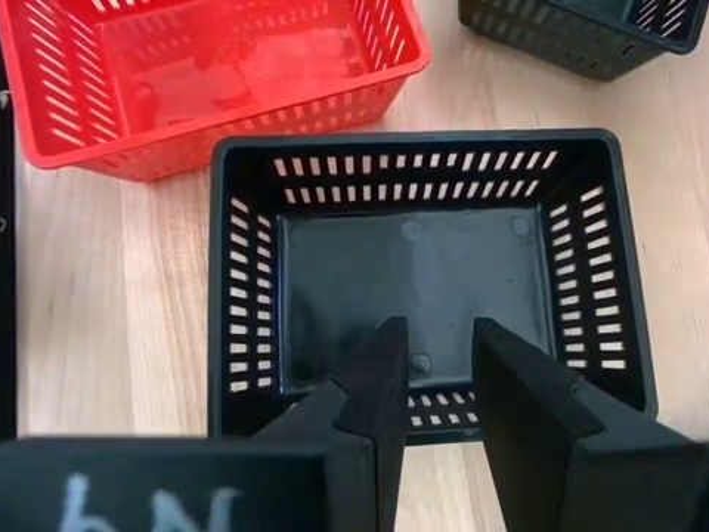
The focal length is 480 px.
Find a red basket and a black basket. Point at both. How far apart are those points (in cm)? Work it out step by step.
Red basket: at (148, 79), depth ≈ 23.8 cm
Black basket: at (443, 229), depth ≈ 23.2 cm
Offset in the image plane ≈ 16.6 cm
Depth offset = 23.8 − 23.2 = 0.6 cm
Straight-line distance = √(offset in the image plane² + depth offset²) = √(16.6² + 0.6²) = 16.6 cm
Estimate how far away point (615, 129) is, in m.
0.248
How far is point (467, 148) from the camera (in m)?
0.185
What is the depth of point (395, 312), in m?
0.223
